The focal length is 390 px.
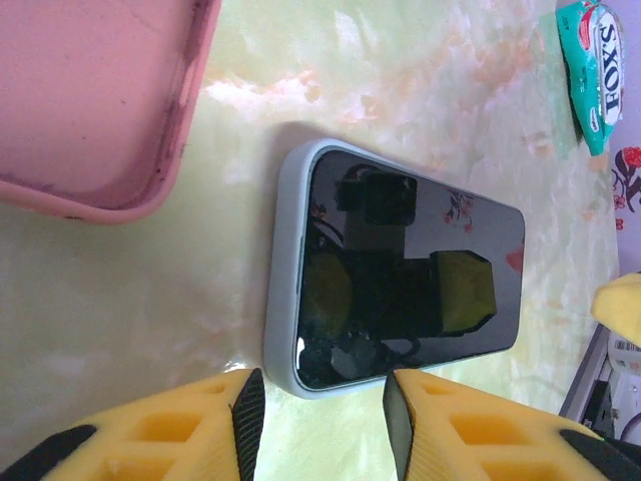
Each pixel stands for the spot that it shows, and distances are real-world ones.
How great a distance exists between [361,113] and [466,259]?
0.074 meters

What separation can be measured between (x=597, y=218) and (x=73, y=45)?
0.520 metres

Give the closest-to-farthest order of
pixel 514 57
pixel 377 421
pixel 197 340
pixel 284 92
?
1. pixel 197 340
2. pixel 284 92
3. pixel 377 421
4. pixel 514 57

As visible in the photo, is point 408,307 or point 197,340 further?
point 408,307

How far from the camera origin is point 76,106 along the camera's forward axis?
0.252ft

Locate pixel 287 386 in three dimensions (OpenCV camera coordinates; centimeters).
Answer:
(-0.9, 3.9, 10.6)

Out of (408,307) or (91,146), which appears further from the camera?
(408,307)

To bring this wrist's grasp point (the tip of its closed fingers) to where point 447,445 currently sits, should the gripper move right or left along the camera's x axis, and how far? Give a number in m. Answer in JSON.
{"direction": "right", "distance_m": 0.018}

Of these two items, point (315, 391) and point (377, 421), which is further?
point (377, 421)

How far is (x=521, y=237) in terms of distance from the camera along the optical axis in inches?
8.08

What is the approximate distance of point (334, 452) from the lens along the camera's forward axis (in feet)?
0.423

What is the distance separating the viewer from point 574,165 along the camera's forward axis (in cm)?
37.1

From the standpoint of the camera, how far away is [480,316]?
0.174m

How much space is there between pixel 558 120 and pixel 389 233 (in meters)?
0.291

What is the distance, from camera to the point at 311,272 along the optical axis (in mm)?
109

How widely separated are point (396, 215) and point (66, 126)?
9.6 cm

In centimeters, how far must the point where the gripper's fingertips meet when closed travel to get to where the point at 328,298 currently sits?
2.2

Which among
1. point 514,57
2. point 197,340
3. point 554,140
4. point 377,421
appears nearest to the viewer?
point 197,340

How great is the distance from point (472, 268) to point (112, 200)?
5.53 inches

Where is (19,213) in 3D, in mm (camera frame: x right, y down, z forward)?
(-55, -5, 72)

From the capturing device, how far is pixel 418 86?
172mm

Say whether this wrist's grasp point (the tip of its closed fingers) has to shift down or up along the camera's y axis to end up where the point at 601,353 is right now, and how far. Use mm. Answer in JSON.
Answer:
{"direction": "down", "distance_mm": 96}

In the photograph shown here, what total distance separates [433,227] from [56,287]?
0.120 meters

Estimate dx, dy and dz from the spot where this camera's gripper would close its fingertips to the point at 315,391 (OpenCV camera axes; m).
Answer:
(-0.002, 0.012, 0.014)

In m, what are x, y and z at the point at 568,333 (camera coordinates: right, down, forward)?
(0.217, 0.081, 0.342)

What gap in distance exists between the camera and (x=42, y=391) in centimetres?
7.3

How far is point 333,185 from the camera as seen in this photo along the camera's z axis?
0.380 ft
